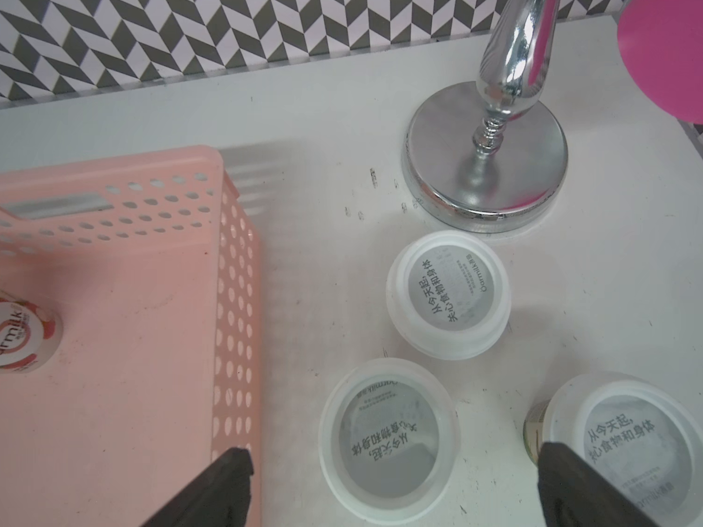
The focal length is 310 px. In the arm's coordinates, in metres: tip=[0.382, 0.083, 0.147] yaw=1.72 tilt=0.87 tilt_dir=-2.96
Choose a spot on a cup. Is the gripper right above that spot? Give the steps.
Cup: pixel (387, 441)
Going straight down, the gripper lands at: (381, 442)
Gap right in the picture ≈ 0.002 m
Gap up in the picture ≈ 0.001 m
Picture right, in the arm's axes = (cos(yaw), sin(yaw)) = (cos(1.72), sin(1.72)) = (-0.149, 0.989)
Picture up, in the arm's axes = (-sin(yaw), cos(yaw)) = (-0.989, -0.149)
Move = gap right * picture right + gap up * picture up = 0.002 * (-0.149, 0.989) + 0.001 * (-0.989, -0.149) = (-0.001, 0.002) m
New position = tip + move = (0.382, 0.083) + (-0.001, 0.002) = (0.381, 0.085) m
Distance to move = sqrt((-0.001)^2 + 0.002^2) = 0.002 m
Lined up (within 0.02 m)? 0.002 < 0.02, so yes
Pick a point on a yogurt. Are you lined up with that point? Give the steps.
Yogurt: pixel (7, 337)
Going straight down, the gripper lands at: (381, 442)
Gap right in the picture ≈ -0.251 m
Gap up in the picture ≈ 0.056 m
Picture right, in the arm's axes = (cos(yaw), sin(yaw)) = (cos(1.72), sin(1.72)) = (-0.149, 0.989)
Picture up, in the arm's axes = (-sin(yaw), cos(yaw)) = (-0.989, -0.149)
Move = gap right * picture right + gap up * picture up = -0.251 * (-0.149, 0.989) + 0.056 * (-0.989, -0.149) = (-0.018, -0.257) m
New position = tip + move = (0.382, 0.083) + (-0.018, -0.257) = (0.364, -0.174) m
Distance to move = sqrt((-0.018)^2 + (-0.257)^2) = 0.258 m
Lined up (within 0.02 m)? 0.258 >= 0.02, so no
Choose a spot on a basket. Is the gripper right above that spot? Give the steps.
Basket: pixel (232, 287)
Going straight down, the gripper lands at: (381, 442)
Gap right in the picture ≈ -0.095 m
Gap up in the picture ≈ 0.082 m
Picture right, in the arm's axes = (cos(yaw), sin(yaw)) = (cos(1.72), sin(1.72)) = (-0.149, 0.989)
Picture up, in the arm's axes = (-sin(yaw), cos(yaw)) = (-0.989, -0.149)
Move = gap right * picture right + gap up * picture up = -0.095 * (-0.149, 0.989) + 0.082 * (-0.989, -0.149) = (-0.067, -0.106) m
New position = tip + move = (0.382, 0.083) + (-0.067, -0.106) = (0.315, -0.023) m
Distance to move = sqrt((-0.067)^2 + (-0.106)^2) = 0.125 m
Lined up (within 0.02 m)? 0.125 >= 0.02, so no
